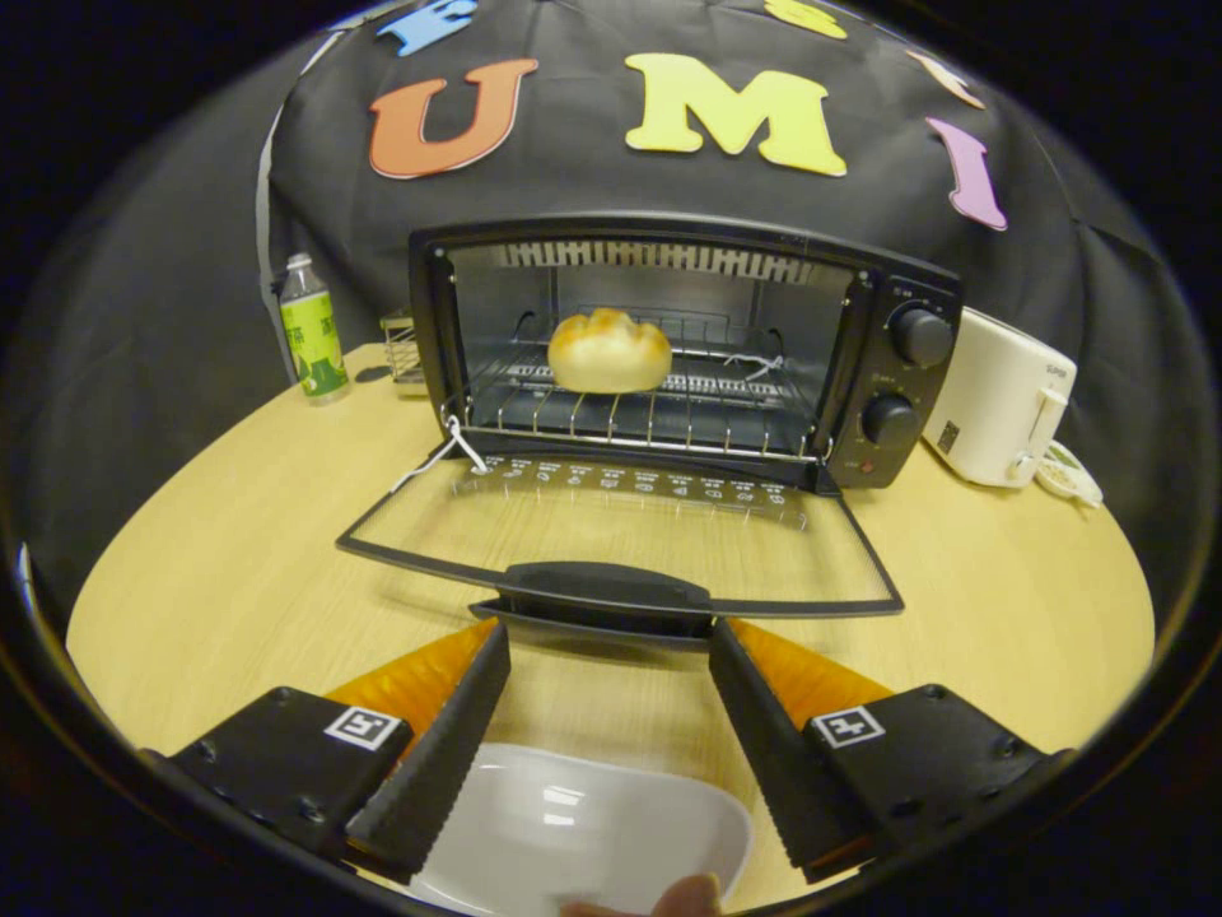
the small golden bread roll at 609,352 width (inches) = 2.8
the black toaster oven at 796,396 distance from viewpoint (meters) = 0.288
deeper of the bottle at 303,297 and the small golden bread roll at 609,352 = bottle
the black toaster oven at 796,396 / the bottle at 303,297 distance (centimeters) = 49.9
